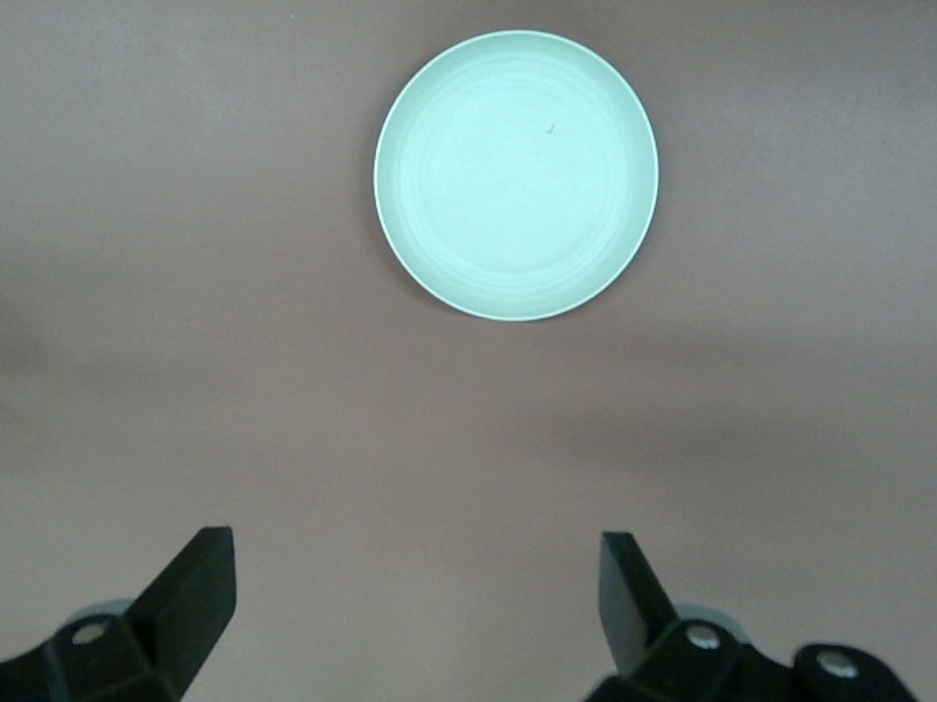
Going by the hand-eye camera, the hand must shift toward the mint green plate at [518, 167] up.
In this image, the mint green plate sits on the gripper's right.
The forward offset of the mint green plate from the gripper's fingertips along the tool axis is 364mm.
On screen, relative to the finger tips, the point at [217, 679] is lower.
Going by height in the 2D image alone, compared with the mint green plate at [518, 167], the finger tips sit lower.
